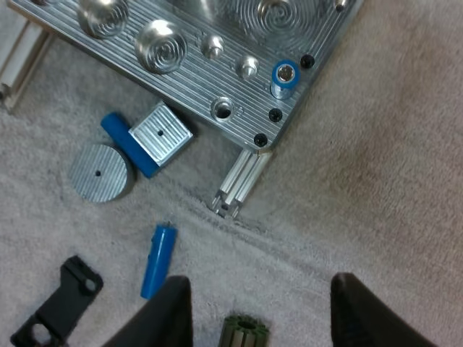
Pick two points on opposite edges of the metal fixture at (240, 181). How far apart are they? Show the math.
Physical size ~ 2.4 cm
Opposite edges: (227, 173), (252, 188)
Size in the image = sqrt((252 - 227)**2 + (188 - 173)**2) = 29 px
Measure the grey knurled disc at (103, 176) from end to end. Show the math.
Physical size ~ 5.1 cm
Opposite edges: (78, 154), (123, 194)
Size in the image = sqrt((123 - 78)**2 + (194 - 154)**2) = 60 px
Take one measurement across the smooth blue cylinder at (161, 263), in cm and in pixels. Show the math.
Physical size ~ 1.9 cm
Opposite edges: (148, 260), (169, 265)
Size in the image = sqrt((169 - 148)**2 + (265 - 260)**2) = 22 px
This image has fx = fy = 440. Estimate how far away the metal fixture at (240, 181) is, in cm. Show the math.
Depth = focal length * physical size / size in the image = 440 * 2.4 / 29 = 36.4 cm
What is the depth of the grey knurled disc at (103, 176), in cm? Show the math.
Depth = focal length * physical size / size in the image = 440 * 5.1 / 60 = 37.4 cm
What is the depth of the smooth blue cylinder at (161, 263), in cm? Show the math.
Depth = focal length * physical size / size in the image = 440 * 1.9 / 22 = 38.0 cm
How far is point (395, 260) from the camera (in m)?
0.389
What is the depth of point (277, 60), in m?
0.334
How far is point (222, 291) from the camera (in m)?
0.399
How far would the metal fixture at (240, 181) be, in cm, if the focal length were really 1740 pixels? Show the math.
Depth = focal length * physical size / size in the image = 1740 * 2.4 / 29 = 144.0 cm
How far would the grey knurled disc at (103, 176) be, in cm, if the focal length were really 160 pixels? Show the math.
Depth = focal length * physical size / size in the image = 160 * 5.1 / 60 = 13.6 cm
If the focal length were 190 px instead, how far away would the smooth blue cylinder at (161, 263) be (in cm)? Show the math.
Depth = focal length * physical size / size in the image = 190 * 1.9 / 22 = 16.4 cm
